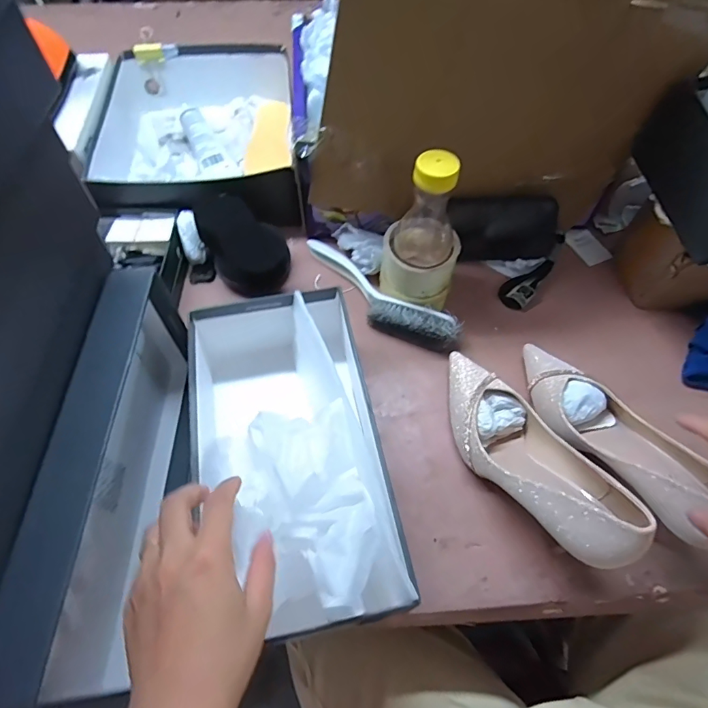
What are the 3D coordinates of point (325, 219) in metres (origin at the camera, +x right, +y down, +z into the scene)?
(-0.037, -0.175, 0.599)

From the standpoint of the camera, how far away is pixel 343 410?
0.397 m

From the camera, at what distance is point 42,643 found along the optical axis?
0.828ft

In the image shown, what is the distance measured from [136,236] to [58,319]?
0.278m

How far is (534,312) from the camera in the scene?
0.574m

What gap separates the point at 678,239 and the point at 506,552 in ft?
1.215

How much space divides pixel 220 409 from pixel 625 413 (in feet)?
1.374

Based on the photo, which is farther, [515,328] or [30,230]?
[515,328]

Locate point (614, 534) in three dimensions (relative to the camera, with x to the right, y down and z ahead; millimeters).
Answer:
(185, 128, 327)

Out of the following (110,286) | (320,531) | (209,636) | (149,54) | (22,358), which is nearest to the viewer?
(209,636)

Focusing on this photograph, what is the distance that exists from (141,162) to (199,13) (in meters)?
0.608

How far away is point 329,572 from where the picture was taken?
0.314 metres

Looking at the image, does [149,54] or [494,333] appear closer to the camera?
[494,333]

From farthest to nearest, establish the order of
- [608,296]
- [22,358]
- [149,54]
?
[149,54] > [608,296] > [22,358]

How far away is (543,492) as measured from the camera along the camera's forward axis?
0.369m

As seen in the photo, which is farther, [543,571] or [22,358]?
[543,571]

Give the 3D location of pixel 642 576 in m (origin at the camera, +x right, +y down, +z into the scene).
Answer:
(0.265, 0.204, 0.422)

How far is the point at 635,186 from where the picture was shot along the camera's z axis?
0.600 metres

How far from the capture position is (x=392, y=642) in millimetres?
481

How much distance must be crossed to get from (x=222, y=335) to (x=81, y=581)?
275 mm

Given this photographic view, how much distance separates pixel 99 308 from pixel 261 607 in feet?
0.867

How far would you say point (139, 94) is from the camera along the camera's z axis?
74.0 centimetres

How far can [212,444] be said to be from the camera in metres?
0.413
